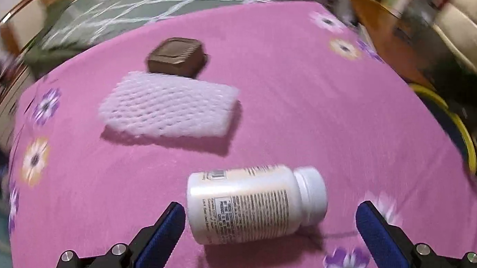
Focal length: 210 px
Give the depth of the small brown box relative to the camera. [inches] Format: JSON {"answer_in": 8.4}
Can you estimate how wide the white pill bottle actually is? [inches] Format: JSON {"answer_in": 1.8}
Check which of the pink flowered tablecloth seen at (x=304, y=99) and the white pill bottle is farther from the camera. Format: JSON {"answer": "pink flowered tablecloth"}
